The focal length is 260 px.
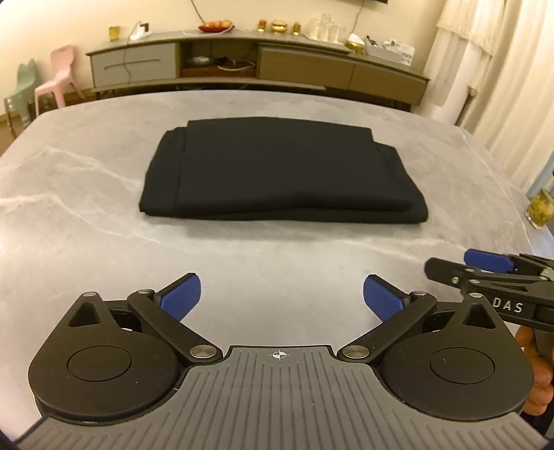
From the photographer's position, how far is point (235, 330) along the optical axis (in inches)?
7.52

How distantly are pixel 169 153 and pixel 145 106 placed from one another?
211 millimetres

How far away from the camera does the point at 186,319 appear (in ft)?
0.622

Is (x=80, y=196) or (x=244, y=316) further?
(x=80, y=196)

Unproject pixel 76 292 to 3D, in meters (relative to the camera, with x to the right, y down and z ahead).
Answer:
(-0.193, 0.072, 0.174)

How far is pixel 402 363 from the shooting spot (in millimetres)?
54

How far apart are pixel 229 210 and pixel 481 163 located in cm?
61.3

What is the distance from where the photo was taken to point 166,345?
60 mm

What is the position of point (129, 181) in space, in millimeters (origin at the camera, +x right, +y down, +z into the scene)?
(-198, -44, 288)

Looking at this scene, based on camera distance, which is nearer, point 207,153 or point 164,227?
point 164,227

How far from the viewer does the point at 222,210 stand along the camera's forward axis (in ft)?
0.843

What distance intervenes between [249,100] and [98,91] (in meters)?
1.484

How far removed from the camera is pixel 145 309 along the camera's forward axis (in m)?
0.078

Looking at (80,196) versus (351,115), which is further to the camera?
(351,115)

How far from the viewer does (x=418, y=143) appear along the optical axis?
47.4cm

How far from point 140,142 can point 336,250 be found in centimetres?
32.6

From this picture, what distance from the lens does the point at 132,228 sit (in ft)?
0.790
